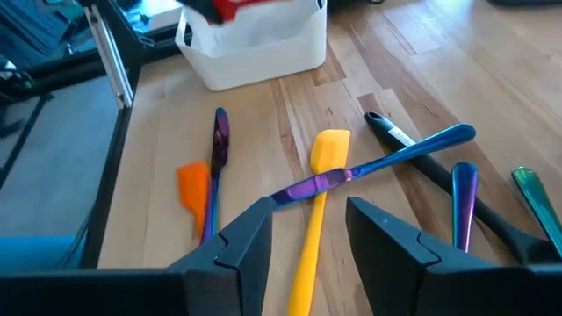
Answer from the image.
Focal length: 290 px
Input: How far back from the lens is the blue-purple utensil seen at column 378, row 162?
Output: It's roughly 0.274 m from the lens.
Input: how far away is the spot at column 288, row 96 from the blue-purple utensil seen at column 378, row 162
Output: I'd say 0.159 m.
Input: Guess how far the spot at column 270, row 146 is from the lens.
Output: Somewhere near 0.334 m.
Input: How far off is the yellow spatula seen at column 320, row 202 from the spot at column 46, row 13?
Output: Roughly 3.211 m in a straight line.
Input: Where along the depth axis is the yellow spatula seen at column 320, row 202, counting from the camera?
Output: Looks like 0.272 m.
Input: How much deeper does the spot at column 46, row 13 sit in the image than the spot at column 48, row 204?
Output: Depth difference is 0.902 m.
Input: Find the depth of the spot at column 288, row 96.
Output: About 0.378 m.
